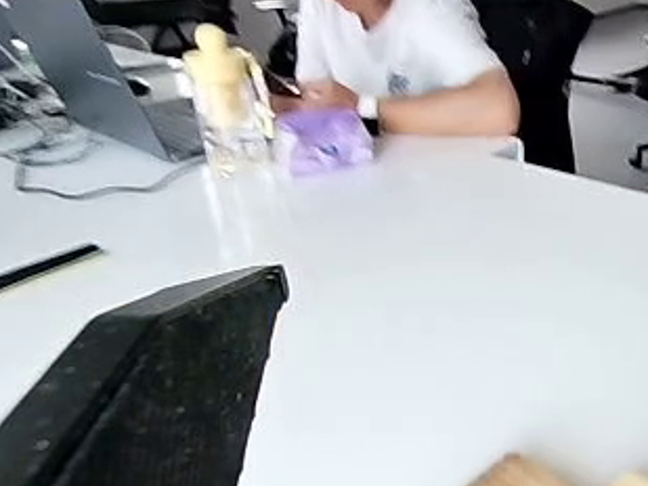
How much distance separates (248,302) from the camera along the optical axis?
0.094 metres

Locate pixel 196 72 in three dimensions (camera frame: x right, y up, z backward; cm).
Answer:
(-15.4, 21.5, -85.3)

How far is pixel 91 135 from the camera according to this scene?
1114mm

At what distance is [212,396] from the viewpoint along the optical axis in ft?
0.268

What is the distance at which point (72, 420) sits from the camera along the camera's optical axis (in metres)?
0.062

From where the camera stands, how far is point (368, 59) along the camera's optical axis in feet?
3.481

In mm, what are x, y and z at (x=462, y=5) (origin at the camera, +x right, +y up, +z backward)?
(218, 380, -987)

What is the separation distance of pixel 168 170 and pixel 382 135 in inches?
12.21

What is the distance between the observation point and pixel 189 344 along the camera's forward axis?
0.077 m

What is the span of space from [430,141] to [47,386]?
91.6 centimetres

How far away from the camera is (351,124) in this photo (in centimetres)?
86.3

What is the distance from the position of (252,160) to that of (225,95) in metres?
0.093

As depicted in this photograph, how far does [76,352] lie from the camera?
0.234 ft

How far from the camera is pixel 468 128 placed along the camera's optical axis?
3.046ft

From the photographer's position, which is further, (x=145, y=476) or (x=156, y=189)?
(x=156, y=189)

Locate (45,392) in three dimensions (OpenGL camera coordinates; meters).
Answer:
(-0.025, -0.014, -0.067)

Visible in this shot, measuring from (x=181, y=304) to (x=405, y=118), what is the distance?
90.8 centimetres

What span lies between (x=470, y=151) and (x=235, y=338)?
33.51 inches

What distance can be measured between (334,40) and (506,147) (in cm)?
38.0
